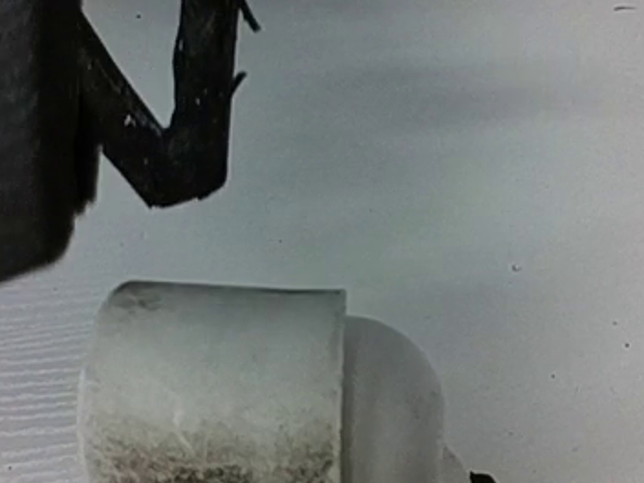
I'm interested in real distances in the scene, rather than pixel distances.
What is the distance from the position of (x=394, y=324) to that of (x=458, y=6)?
23.5cm

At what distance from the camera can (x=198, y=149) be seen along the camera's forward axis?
0.383ft

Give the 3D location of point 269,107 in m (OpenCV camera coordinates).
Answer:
(-0.031, -0.079, 0.364)

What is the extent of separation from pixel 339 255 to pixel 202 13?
233 mm

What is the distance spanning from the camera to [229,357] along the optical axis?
0.224ft

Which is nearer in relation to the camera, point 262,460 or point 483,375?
point 262,460

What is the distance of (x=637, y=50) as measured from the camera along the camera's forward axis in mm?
431

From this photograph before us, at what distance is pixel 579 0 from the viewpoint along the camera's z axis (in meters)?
0.44

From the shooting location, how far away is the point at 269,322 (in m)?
0.07

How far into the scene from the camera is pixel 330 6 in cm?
39.9

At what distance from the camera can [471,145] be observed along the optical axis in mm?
375

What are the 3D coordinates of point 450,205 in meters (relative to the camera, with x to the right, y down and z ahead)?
(0.074, -0.020, 0.357)

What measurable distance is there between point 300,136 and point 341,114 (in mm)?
29

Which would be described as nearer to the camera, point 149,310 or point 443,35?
point 149,310

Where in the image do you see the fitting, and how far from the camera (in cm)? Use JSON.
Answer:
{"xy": [255, 434], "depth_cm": 6.5}

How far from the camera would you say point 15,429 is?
0.28m

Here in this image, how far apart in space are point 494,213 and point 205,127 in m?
0.27

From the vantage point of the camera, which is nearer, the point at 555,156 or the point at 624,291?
the point at 624,291
